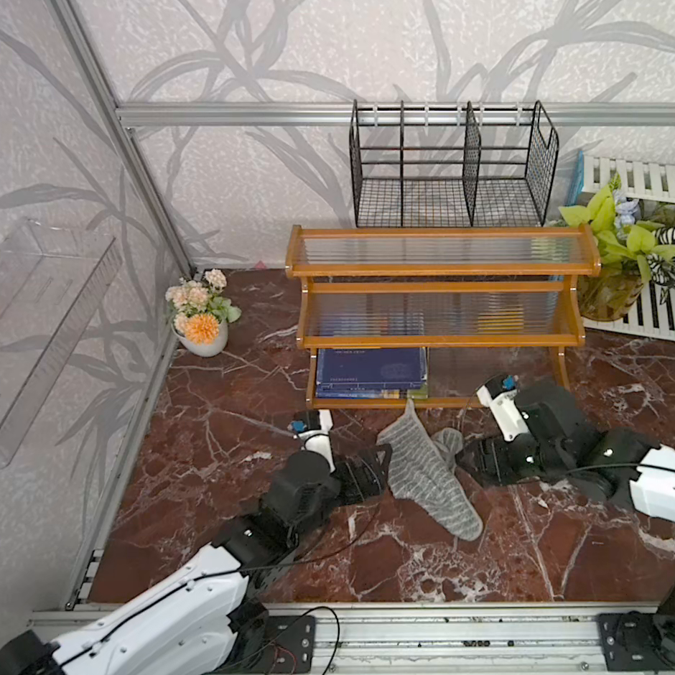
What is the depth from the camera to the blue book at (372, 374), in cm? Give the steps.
Physical size: about 21.6 cm
Edge pixels: (314, 374), (429, 374)
Size in the image = 429 - 314 = 115 px
Focal length: about 530 px
Depth = focal length * physical size / size in the image = 530 * 21.6 / 115 = 99.5 cm
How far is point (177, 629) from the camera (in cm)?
51.4
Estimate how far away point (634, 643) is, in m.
0.746
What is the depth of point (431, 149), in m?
1.046
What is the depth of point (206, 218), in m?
1.162
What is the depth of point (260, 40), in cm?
88.4
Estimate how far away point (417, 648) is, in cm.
76.2
